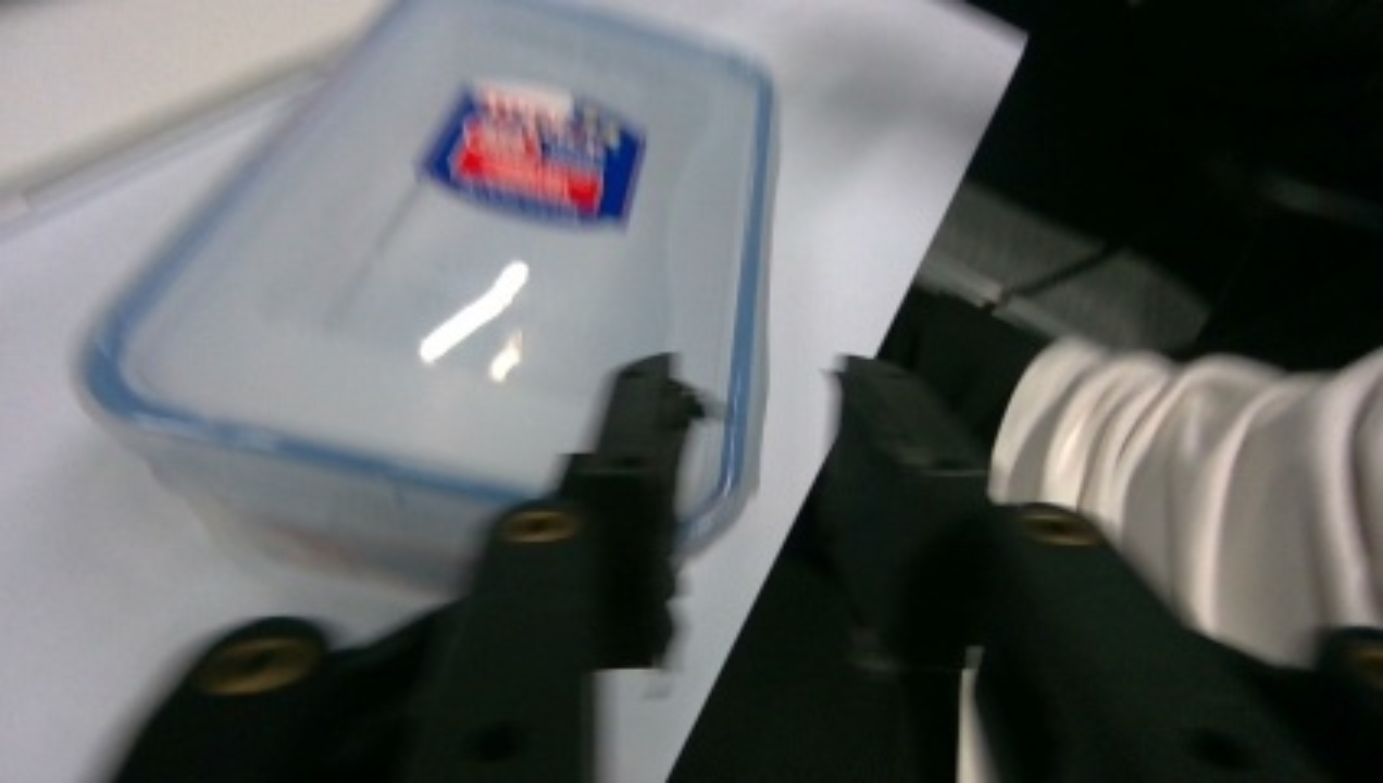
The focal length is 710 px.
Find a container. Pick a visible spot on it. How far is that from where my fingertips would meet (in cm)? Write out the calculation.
Where the fingertips would meet: at (752, 439), depth ≈ 11.4 cm
Container: at (487, 236), depth ≈ 16.4 cm
Forward = object depth - fingertip depth = 16.4 - 11.4 = 5.0 cm
Right of the fingertips ≈ -5.7 cm
Down from the fingertips ≈ -4.3 cm
Distance = √(forward² + right² + down²) = √(5.0² + (-5.7)² + (-4.3)²) = 8.7 cm
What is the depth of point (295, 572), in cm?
17.2
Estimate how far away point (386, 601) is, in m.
0.173
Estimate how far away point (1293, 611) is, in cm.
22.6
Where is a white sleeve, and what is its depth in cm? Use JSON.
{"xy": [1218, 451], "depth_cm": 26.5}
